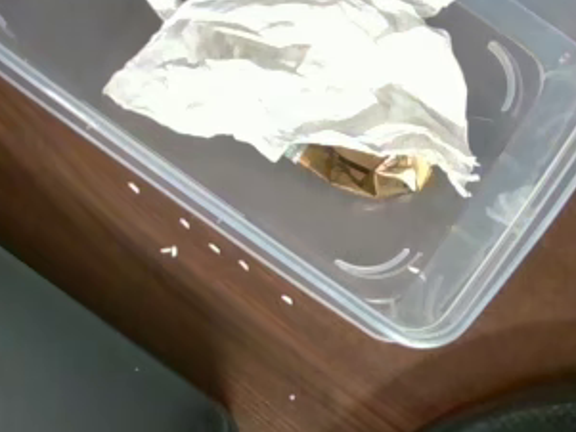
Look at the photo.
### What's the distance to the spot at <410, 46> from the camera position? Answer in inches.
Approx. 11.7 in

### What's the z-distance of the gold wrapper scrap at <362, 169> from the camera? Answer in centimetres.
Approx. 29.9 cm

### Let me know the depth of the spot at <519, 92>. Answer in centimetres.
Approx. 33.4 cm

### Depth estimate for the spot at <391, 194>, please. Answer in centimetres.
Approx. 30.1 cm

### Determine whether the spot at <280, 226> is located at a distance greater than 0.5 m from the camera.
Nope

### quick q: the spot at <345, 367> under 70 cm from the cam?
Yep

